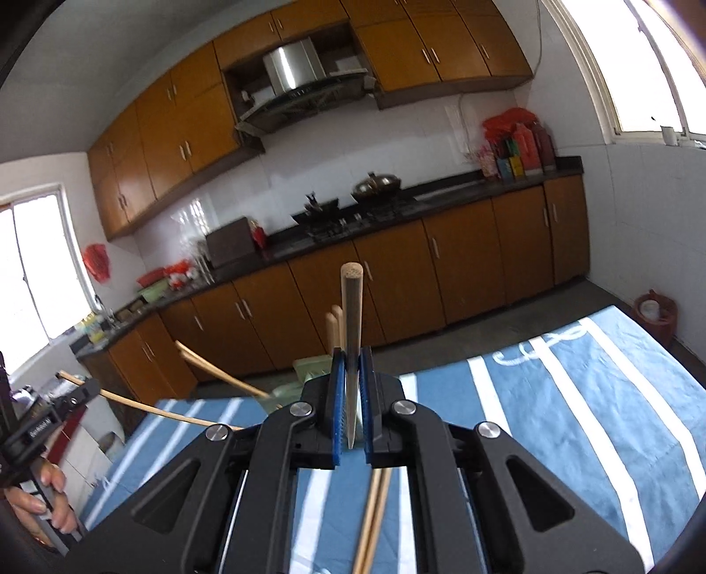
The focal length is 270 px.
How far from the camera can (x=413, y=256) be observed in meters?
1.387

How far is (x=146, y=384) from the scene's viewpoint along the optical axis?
130.1cm

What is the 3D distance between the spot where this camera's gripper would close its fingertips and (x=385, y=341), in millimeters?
1495

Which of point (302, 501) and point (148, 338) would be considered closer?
point (302, 501)

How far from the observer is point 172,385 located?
153.4 cm

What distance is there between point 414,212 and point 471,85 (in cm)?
106.4

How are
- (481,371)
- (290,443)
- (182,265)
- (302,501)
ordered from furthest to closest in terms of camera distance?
1. (182,265)
2. (481,371)
3. (302,501)
4. (290,443)

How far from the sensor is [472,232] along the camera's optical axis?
1318 millimetres

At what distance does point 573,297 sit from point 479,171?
42.62 inches

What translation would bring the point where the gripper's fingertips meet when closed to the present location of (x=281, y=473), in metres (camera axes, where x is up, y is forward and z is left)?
(-0.008, -0.077, 0.018)

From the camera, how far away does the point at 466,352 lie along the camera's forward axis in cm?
132.9

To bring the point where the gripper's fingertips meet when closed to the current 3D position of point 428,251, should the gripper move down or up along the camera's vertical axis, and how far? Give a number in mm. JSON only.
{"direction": "up", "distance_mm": 223}

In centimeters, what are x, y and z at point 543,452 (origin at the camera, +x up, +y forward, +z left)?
(-20.5, 22.8, -23.6)

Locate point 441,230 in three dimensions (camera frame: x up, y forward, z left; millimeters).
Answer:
(288, 1330, -451)

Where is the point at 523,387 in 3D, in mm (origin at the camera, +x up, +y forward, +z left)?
(-155, 342, -264)

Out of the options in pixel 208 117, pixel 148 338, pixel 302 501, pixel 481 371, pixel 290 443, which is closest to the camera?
pixel 290 443

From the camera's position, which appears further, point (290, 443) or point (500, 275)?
point (500, 275)

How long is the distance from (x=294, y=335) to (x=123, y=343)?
114.2 cm

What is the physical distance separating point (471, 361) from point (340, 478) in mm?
298

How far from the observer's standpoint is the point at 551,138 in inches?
50.19

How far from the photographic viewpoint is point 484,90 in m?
1.433

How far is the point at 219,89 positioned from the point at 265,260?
1.185 m

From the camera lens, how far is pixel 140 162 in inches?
55.30

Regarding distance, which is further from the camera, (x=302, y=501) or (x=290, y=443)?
(x=302, y=501)

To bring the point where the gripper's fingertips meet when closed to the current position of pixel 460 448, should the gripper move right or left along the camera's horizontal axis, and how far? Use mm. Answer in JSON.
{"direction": "right", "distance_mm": 31}

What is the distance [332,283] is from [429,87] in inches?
52.16

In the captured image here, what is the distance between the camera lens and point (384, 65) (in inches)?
46.46
